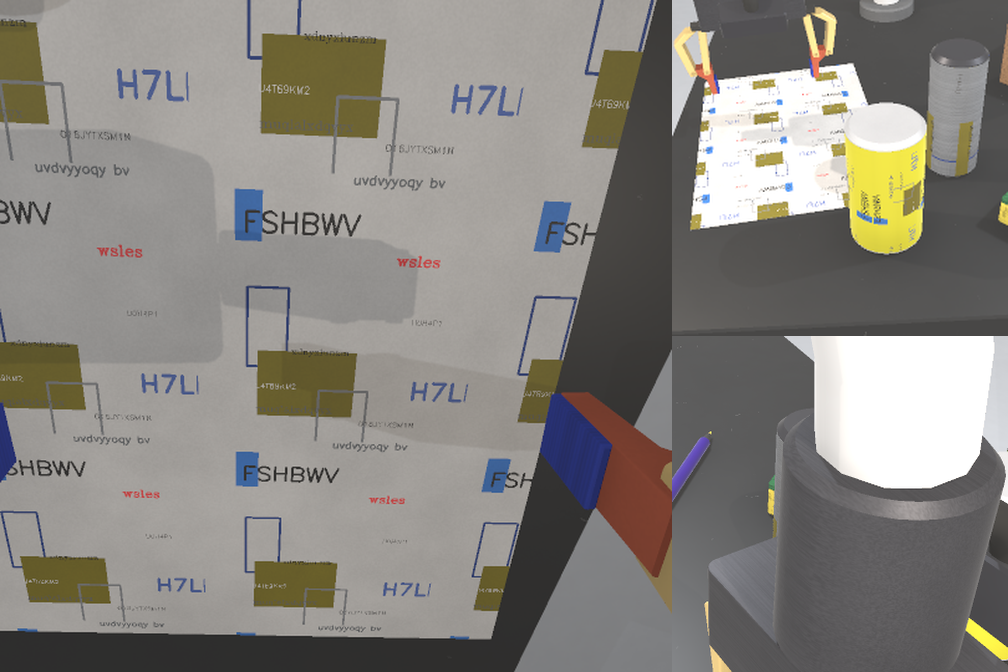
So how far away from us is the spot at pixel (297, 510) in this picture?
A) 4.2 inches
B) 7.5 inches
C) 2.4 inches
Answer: B
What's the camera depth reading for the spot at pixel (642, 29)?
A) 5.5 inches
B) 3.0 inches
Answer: A
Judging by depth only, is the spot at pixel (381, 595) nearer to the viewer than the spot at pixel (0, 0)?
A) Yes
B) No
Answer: B
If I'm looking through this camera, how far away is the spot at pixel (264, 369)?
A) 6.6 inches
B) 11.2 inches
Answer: A
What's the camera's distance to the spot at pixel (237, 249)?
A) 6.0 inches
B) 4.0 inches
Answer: A
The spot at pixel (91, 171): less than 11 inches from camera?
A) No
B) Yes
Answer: B
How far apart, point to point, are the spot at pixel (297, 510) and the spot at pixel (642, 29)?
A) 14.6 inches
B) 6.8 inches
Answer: B
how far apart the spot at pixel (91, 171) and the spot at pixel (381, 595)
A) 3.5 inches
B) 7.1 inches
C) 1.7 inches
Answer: B
